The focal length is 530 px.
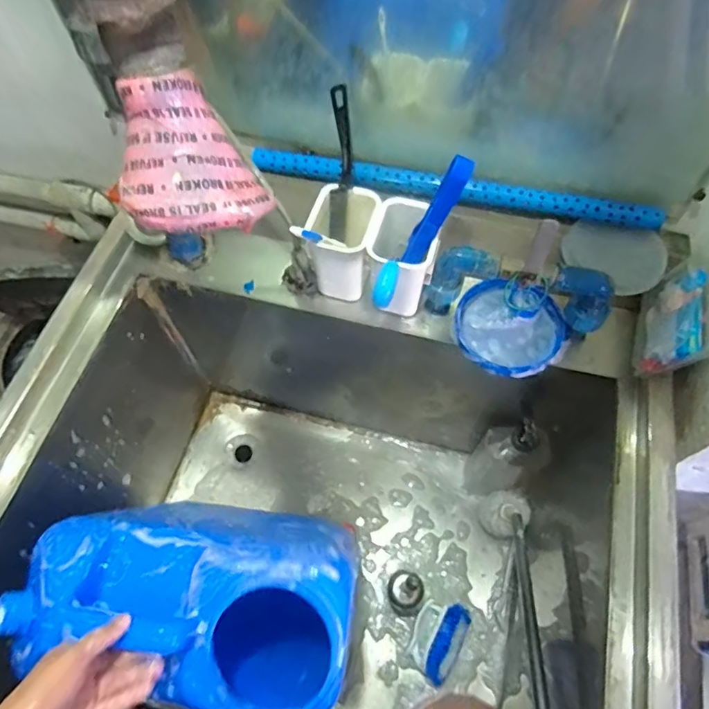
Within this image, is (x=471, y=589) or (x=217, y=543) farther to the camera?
(x=471, y=589)

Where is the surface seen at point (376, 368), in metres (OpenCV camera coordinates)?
(0.042, 0.027, 1.006)

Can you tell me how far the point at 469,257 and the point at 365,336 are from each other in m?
0.48

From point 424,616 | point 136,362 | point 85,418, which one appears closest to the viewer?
point 85,418

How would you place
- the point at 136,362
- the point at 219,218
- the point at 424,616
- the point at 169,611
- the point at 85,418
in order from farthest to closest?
the point at 424,616 → the point at 136,362 → the point at 85,418 → the point at 169,611 → the point at 219,218

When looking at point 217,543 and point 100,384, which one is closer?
point 217,543

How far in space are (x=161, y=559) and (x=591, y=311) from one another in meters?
0.52

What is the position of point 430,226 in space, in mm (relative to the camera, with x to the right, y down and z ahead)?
(79, -134, 550)

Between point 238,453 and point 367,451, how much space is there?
0.24m

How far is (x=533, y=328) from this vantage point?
24.44 inches

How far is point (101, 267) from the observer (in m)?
0.66

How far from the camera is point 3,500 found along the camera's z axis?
0.55m

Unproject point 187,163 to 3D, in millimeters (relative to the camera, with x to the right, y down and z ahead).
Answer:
(-67, -77, 211)

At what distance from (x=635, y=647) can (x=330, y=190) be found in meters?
0.54

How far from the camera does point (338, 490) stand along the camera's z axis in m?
0.94

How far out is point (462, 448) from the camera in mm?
927

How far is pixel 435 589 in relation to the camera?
84.6cm

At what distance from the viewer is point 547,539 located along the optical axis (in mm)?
745

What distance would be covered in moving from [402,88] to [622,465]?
1.689 feet

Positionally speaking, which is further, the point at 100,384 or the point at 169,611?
the point at 100,384

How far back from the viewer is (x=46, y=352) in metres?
0.60

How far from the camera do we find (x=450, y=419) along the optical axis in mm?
944

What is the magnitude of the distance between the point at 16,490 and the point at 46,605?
0.15m
